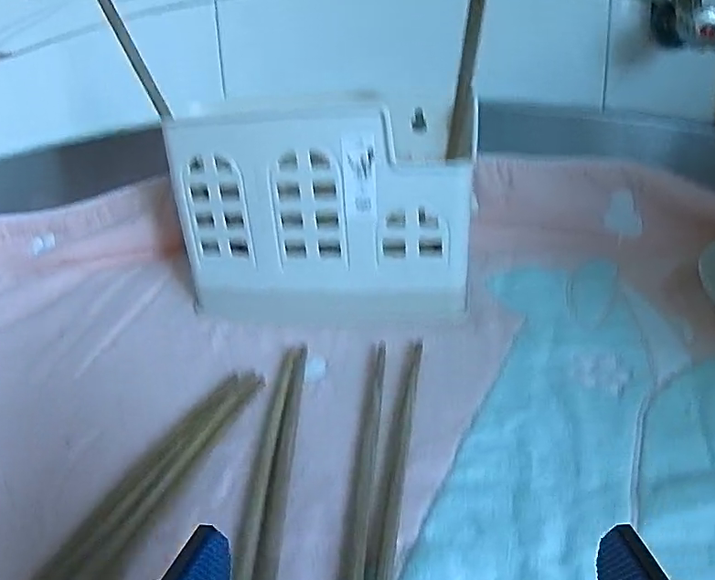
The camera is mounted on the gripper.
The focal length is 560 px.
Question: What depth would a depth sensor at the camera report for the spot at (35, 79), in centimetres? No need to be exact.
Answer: 48 cm.

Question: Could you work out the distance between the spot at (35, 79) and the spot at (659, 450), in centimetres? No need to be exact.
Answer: 62 cm.

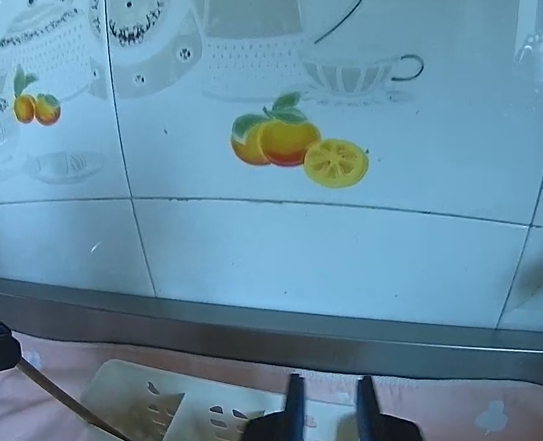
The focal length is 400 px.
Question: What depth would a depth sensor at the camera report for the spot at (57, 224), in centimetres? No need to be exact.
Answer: 37 cm.

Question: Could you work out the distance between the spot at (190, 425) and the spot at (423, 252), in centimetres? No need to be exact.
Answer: 22 cm.

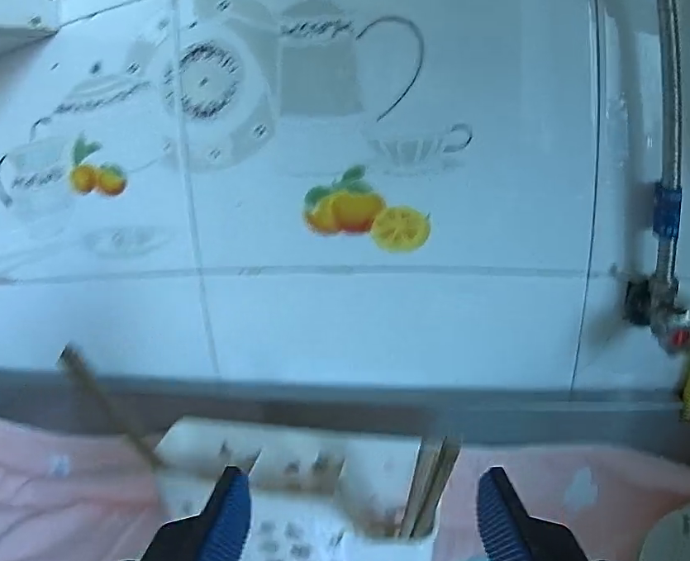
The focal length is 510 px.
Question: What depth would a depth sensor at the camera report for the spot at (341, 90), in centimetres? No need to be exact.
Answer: 37 cm.

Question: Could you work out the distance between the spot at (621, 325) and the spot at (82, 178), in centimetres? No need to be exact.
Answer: 50 cm.

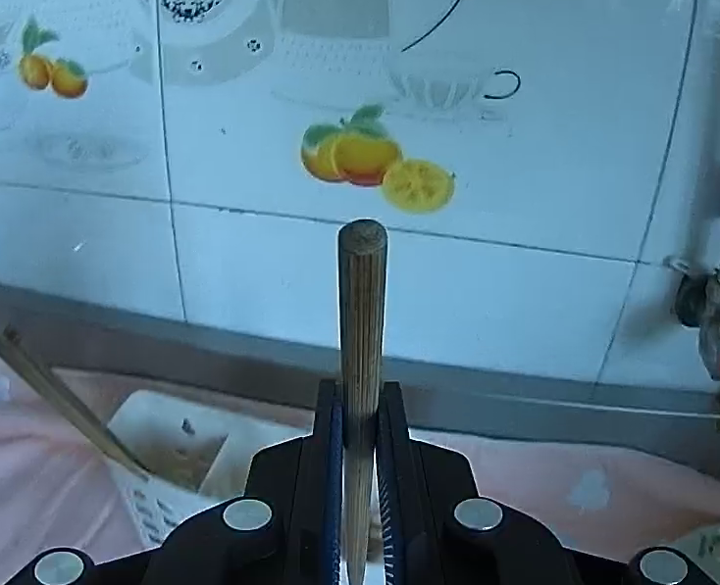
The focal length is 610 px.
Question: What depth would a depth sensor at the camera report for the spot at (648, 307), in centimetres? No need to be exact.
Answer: 40 cm.

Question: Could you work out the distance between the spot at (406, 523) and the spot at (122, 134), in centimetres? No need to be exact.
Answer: 39 cm.

